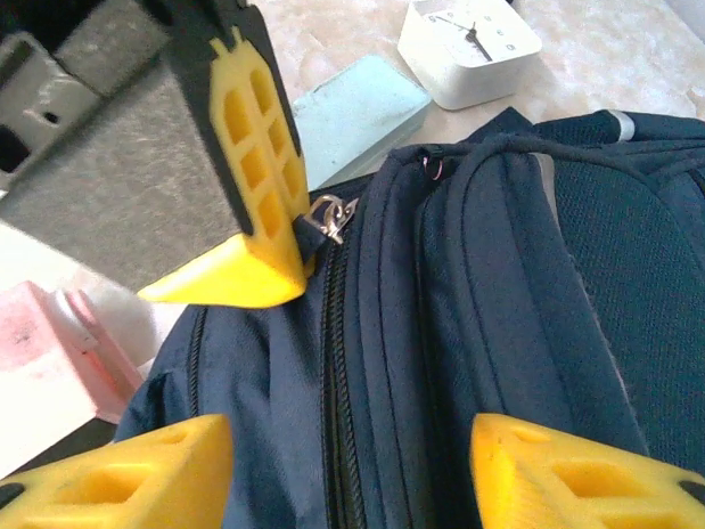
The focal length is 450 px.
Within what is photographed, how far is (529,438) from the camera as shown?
0.259 feet

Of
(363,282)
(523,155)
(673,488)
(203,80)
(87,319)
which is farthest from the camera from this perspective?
(87,319)

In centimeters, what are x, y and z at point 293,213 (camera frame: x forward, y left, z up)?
(12.1, 1.6, 1.4)

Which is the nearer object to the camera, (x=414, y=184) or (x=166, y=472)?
(x=166, y=472)

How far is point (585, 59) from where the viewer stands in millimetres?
401

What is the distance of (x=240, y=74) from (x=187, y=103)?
0.026m

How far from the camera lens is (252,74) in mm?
106

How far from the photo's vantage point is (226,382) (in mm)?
136

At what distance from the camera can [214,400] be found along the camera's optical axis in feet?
0.449

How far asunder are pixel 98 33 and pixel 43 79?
0.015 meters

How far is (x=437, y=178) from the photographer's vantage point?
0.451ft

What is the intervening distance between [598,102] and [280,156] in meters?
0.364

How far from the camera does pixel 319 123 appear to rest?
0.301 m

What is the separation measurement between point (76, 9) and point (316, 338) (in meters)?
0.087

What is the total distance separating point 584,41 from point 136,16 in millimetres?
454

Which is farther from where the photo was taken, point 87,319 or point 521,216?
point 87,319

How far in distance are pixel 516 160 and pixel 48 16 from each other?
124 mm

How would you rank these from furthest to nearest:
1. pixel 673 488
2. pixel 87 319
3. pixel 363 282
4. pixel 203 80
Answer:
pixel 87 319 → pixel 363 282 → pixel 203 80 → pixel 673 488

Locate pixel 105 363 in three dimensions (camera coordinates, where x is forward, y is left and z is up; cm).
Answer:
(22.3, 12.5, -5.0)

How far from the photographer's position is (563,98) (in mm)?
376

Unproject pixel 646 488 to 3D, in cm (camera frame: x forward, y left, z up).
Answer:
(6.3, -4.2, -3.2)

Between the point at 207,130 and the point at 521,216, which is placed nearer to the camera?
the point at 207,130

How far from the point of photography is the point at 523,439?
79mm
